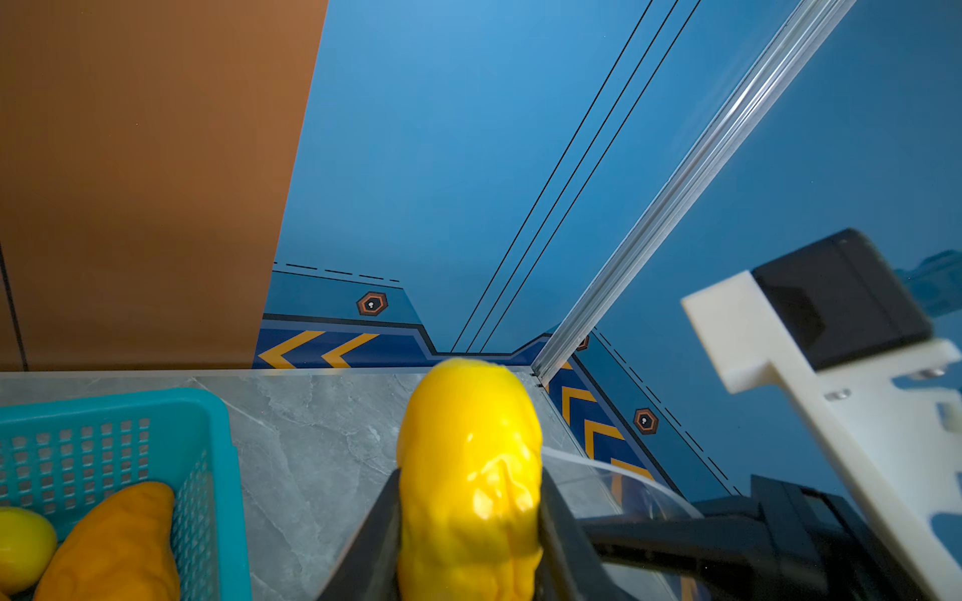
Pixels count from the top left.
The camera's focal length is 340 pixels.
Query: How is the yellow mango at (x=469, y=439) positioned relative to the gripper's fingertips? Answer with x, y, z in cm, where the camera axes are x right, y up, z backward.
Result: (-0.1, 1.9, 1.8)
